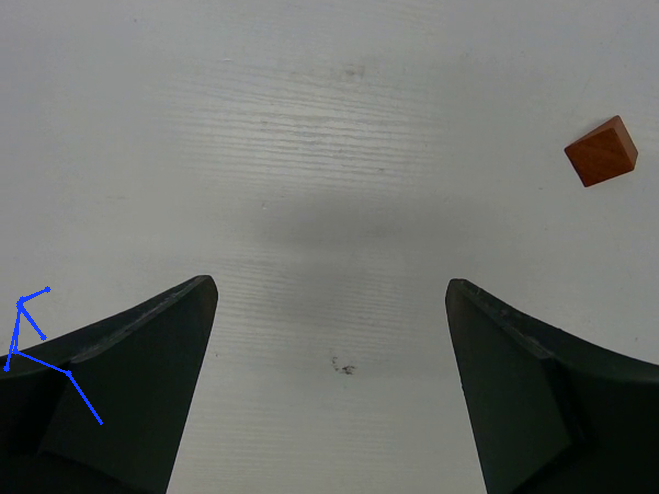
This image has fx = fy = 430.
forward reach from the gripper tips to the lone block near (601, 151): 12.2cm
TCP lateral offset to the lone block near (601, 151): Right by 15.8cm
